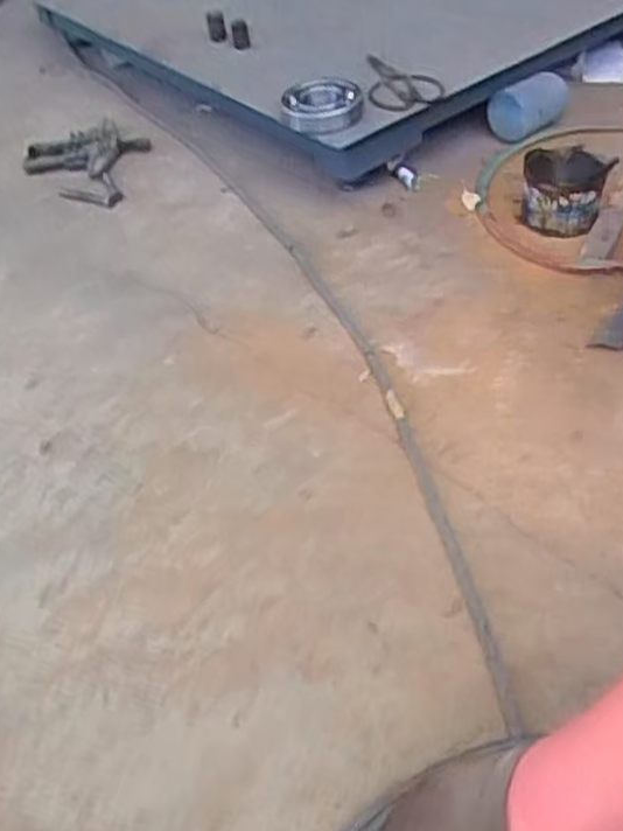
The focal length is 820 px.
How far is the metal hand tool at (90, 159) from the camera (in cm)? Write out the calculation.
Opposite edges: (26, 148), (123, 195)
Physical size parallel to the image plane ≈ 16.2 cm
Apparent size = sqrt((123 - 26)^2 + (195 - 148)^2) = 108 px
Distance from the camera = focal length * physical size / apparent size = 820 * 16.2 / 108 = 123.0 cm
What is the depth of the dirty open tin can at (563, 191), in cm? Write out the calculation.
Opposite edges: (523, 161), (619, 161)
Physical size parallel to the image plane ≈ 12.4 cm
Apparent size = 619 - 523 = 96 px
Distance from the camera = focal length * physical size / apparent size = 820 * 12.4 / 96 = 105.9 cm
